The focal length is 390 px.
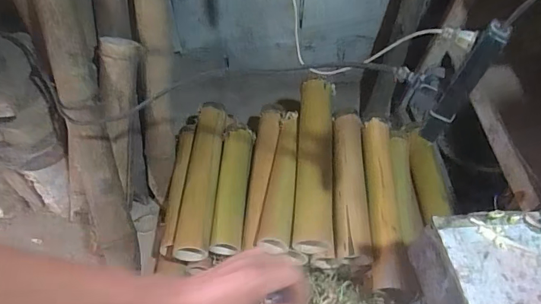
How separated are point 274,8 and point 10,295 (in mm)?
1023

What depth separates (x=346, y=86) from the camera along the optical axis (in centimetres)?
144.4

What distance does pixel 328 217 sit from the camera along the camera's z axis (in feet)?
2.685

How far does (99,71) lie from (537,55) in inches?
39.96

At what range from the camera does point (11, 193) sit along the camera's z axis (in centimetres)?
96.1

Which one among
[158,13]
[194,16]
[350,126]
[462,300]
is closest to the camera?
[462,300]

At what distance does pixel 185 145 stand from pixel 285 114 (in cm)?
27.3

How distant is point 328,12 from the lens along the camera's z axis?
120.1 cm

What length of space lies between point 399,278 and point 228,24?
853 mm

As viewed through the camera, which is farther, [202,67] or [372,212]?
[202,67]

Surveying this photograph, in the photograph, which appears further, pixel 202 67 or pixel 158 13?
pixel 202 67

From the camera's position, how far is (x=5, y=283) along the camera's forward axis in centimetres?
34.7

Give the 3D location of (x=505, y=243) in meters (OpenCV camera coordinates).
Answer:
(0.297, 0.116, 0.499)

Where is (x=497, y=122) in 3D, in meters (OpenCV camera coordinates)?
(0.524, -0.069, 0.911)

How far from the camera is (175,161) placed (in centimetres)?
103.3

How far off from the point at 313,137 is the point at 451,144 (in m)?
0.447

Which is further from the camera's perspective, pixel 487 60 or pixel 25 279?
pixel 487 60

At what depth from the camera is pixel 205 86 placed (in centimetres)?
129.3

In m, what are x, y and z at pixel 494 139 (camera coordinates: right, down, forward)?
(0.516, -0.028, 0.909)

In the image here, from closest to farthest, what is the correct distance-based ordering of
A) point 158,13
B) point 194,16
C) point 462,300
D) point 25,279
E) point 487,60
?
point 25,279 < point 487,60 < point 462,300 < point 158,13 < point 194,16

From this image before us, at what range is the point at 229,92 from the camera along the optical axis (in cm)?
131.8

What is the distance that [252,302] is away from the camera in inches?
14.95

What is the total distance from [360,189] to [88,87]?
0.602 metres
